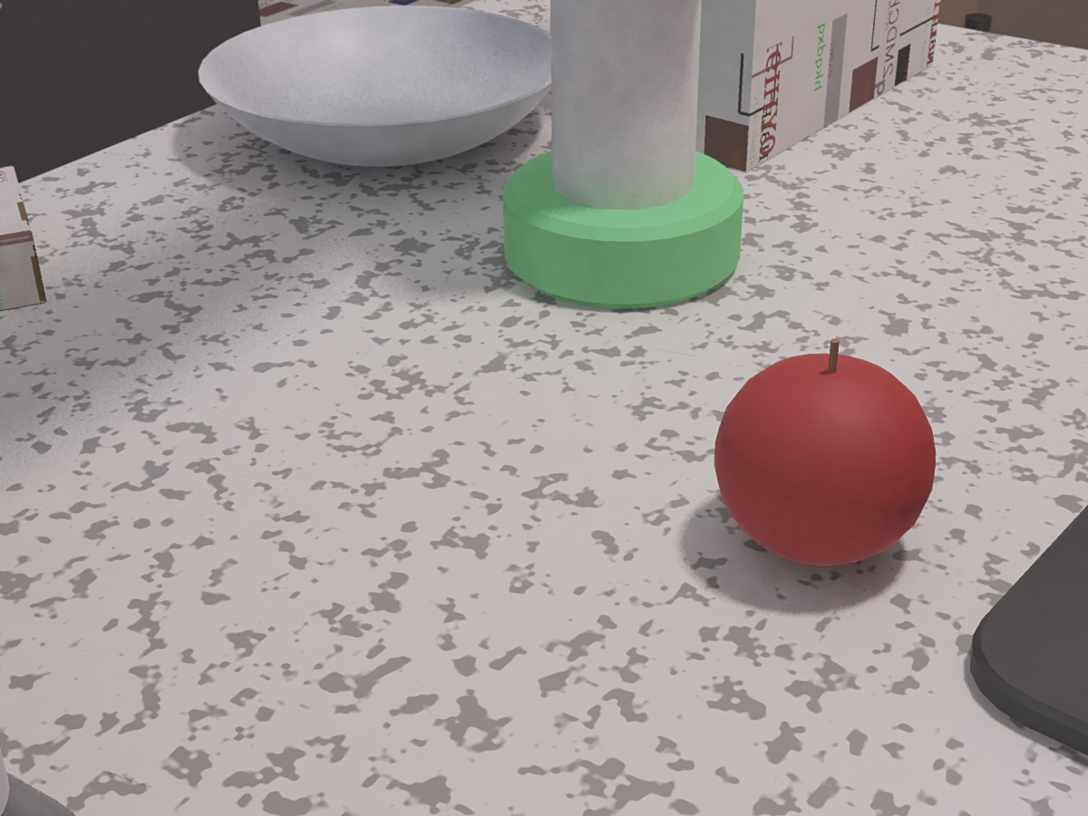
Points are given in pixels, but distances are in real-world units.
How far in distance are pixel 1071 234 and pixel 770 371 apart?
10.64 inches

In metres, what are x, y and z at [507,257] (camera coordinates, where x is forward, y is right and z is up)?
(0.632, -0.015, 0.062)

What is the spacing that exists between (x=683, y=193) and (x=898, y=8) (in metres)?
0.252

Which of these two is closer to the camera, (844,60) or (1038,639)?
(1038,639)

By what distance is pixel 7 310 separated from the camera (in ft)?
2.007

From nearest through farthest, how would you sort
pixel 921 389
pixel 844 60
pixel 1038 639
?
pixel 1038 639 < pixel 921 389 < pixel 844 60

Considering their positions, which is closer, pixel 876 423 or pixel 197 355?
pixel 876 423

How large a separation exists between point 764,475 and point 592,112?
0.206 metres

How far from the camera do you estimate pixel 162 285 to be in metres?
0.629

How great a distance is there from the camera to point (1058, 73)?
83.4 centimetres

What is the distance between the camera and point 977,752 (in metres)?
0.393

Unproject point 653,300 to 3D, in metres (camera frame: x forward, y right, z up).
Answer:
(0.601, 0.043, 0.042)

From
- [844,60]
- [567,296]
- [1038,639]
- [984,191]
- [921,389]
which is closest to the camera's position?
[1038,639]

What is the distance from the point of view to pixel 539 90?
71.0cm

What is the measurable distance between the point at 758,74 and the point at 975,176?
0.113 m

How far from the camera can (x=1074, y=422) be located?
1.735 feet

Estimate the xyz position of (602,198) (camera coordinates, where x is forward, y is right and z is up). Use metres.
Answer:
(0.601, 0.023, 0.083)

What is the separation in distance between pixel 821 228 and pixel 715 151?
3.31 inches

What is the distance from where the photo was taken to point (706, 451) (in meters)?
0.516

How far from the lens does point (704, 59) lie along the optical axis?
709 millimetres

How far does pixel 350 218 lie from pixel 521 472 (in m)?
0.221

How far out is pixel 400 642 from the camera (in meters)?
0.434
